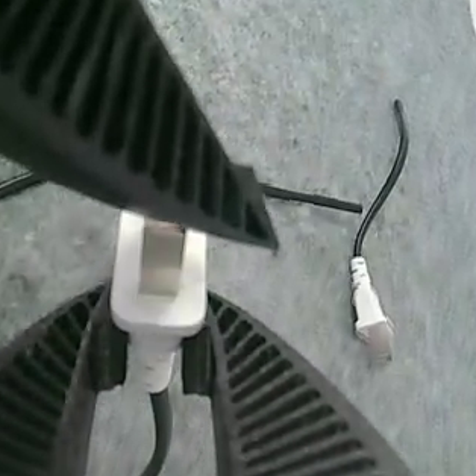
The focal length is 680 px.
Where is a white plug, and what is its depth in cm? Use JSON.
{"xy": [372, 328], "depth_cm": 33.9}
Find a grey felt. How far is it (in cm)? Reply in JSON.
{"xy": [302, 11], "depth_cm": 39.7}
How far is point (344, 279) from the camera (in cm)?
34.7
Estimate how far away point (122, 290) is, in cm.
11.7
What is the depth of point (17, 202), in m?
0.260
